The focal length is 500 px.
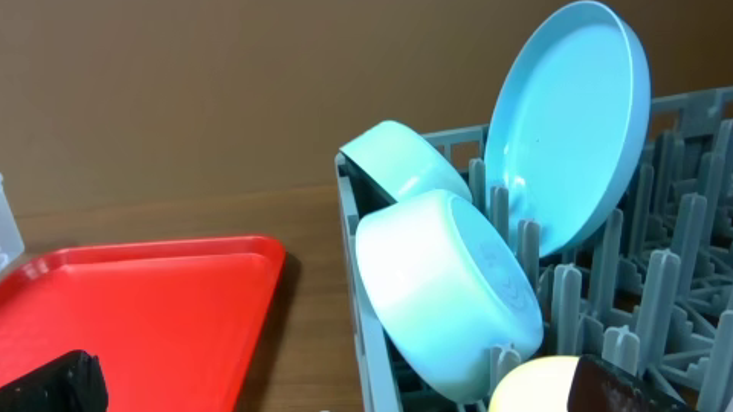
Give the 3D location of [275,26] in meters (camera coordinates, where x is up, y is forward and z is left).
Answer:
(0.205, 0.554, 0.104)

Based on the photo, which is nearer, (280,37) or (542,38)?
(542,38)

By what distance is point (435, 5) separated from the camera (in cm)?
54.6

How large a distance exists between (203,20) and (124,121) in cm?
16.7

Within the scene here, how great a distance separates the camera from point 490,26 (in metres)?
0.56

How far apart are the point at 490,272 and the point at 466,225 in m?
0.03

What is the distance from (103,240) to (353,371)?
0.38 metres

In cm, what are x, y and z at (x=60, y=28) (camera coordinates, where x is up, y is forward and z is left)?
(21.0, 55.2, 36.0)

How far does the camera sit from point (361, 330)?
238 millimetres

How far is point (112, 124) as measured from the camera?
0.60 metres

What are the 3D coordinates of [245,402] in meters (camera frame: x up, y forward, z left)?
(-0.132, 0.331, 0.082)

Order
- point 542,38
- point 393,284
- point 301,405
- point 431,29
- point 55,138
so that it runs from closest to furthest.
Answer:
1. point 393,284
2. point 301,405
3. point 542,38
4. point 431,29
5. point 55,138

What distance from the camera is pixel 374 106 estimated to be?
594mm

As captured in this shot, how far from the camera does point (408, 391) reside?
30.9cm

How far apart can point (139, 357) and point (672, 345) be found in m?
0.37

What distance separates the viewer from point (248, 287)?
1.463 ft

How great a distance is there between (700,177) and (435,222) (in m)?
0.32

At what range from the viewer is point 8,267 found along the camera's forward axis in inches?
20.71

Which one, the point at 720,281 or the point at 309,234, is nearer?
the point at 720,281

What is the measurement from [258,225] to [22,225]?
35.2 cm

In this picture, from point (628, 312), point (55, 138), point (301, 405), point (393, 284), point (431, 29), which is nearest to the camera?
point (393, 284)

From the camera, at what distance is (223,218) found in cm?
57.8

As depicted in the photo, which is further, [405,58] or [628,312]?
[405,58]
